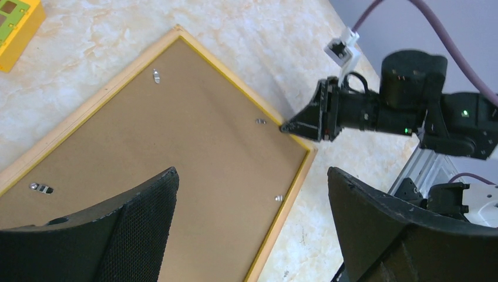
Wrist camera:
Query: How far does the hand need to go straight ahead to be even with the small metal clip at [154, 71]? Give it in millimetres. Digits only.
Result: 255
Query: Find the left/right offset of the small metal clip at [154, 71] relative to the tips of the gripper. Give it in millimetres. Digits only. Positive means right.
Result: -154
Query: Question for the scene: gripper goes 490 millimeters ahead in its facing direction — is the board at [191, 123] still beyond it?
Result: no
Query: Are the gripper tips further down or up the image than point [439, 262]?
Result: up
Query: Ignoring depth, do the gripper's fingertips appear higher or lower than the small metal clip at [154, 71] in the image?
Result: lower
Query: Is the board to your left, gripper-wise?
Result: yes
